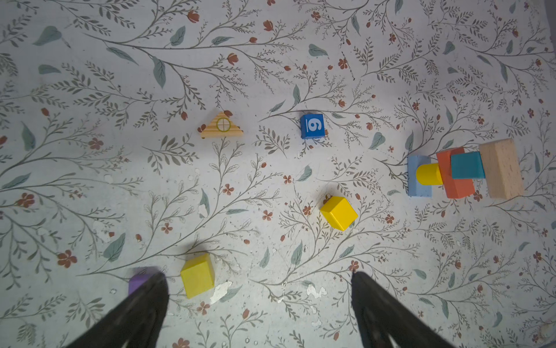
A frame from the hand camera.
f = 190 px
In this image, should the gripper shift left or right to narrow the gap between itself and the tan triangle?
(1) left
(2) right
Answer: (1)
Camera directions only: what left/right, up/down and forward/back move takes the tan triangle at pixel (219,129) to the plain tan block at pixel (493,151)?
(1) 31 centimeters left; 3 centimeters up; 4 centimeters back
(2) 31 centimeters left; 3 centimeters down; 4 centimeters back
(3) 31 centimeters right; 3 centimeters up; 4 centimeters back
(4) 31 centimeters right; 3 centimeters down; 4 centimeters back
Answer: (4)
